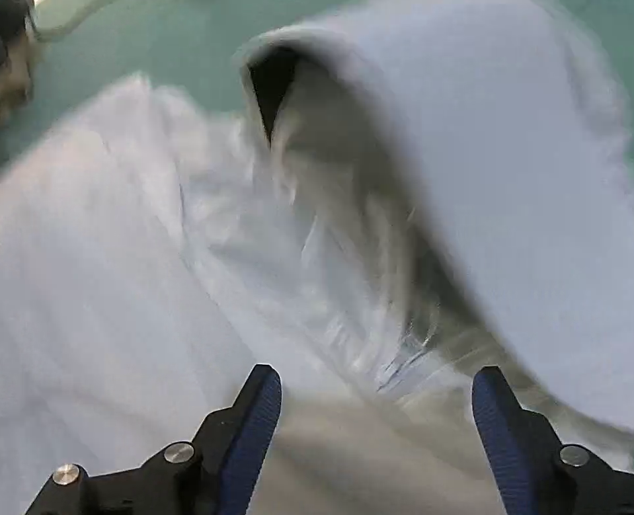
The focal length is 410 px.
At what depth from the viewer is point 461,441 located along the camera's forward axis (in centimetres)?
15.7

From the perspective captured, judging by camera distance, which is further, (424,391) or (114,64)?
(114,64)

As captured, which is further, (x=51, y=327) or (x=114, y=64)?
(x=114, y=64)

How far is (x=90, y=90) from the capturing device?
31.5 cm

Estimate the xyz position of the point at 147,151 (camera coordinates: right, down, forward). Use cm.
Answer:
(-11.1, -6.8, 24.3)

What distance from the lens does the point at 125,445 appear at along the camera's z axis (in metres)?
0.164

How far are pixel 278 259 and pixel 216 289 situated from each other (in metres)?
0.034

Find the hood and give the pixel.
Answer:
[498, 178]

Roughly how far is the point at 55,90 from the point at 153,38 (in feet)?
0.372

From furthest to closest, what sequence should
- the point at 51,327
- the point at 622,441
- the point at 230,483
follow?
1. the point at 51,327
2. the point at 622,441
3. the point at 230,483

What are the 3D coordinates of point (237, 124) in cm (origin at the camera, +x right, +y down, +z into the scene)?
(-5.4, -8.6, 25.5)

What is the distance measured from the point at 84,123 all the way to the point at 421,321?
0.947ft

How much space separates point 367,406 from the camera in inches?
6.50

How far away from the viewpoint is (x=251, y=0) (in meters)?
0.363

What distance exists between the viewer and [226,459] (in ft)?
0.250

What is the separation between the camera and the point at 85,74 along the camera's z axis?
33.4 centimetres

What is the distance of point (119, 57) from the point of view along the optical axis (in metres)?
0.338

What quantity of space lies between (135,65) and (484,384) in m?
0.377

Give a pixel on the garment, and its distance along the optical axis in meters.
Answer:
(68, 283), 0.207 meters
